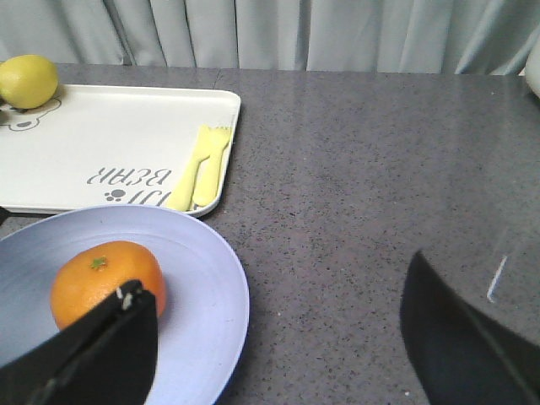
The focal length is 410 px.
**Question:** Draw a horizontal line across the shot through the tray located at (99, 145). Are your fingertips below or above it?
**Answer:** below

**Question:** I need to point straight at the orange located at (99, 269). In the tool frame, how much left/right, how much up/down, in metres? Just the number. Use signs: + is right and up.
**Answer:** [-0.113, -0.071]

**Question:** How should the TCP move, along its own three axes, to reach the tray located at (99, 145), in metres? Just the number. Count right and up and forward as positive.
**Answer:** [-0.204, -0.050, 0.383]

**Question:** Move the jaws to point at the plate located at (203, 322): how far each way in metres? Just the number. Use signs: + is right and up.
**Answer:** [-0.051, -0.125]

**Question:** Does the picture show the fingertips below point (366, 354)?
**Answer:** no

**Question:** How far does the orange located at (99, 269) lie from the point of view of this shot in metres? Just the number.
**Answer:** 0.271

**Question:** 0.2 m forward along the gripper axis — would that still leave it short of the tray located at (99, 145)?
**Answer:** yes

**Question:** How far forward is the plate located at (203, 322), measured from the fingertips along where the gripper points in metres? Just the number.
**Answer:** 0.154

